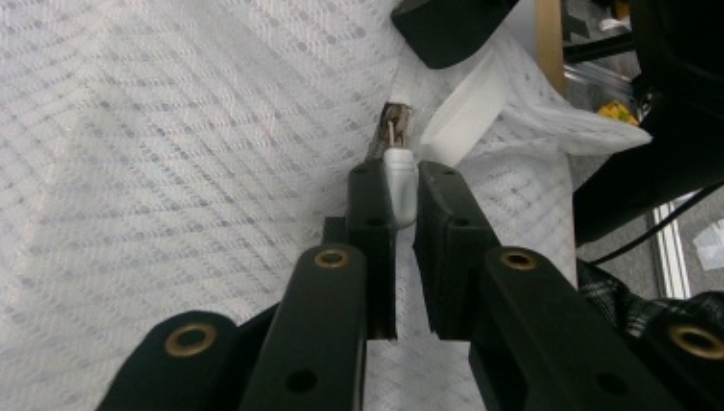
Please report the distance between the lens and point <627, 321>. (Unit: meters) Approx. 0.28 m.
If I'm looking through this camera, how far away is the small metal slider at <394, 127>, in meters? Approx. 0.14 m.
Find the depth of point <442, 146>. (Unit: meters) Approx. 0.15 m.
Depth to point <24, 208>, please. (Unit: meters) Approx. 0.12 m.
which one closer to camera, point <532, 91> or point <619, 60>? Point <532, 91>.
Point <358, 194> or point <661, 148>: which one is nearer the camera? Point <358, 194>.
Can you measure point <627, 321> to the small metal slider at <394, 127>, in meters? Approx. 0.25 m.
